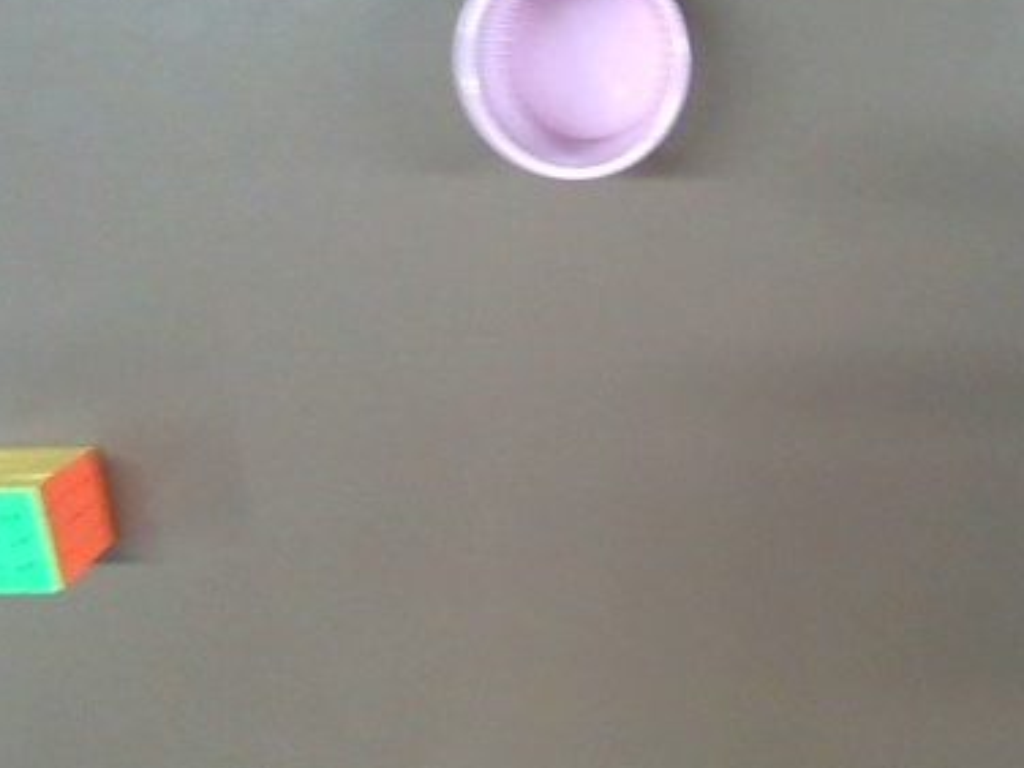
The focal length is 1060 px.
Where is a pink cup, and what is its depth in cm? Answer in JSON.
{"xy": [570, 61], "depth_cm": 49.9}
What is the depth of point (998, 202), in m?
0.524
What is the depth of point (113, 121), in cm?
51.2
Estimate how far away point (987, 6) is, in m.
0.491
